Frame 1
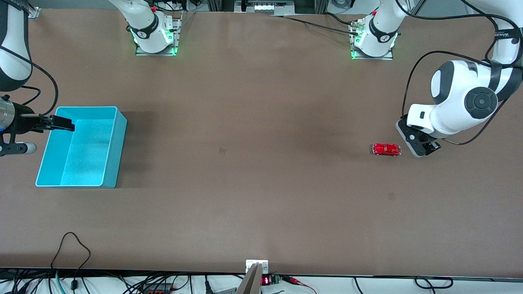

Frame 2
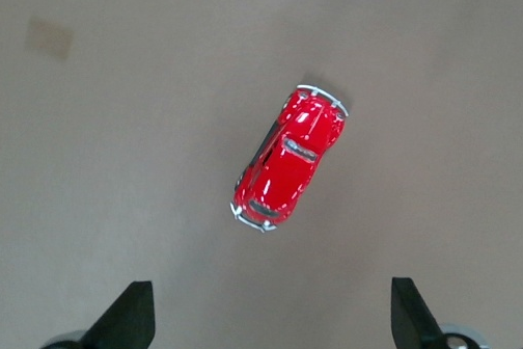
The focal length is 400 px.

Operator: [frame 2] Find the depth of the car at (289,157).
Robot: ~280mm
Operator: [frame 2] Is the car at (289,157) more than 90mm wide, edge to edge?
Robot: no
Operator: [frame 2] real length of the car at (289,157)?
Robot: ~125mm
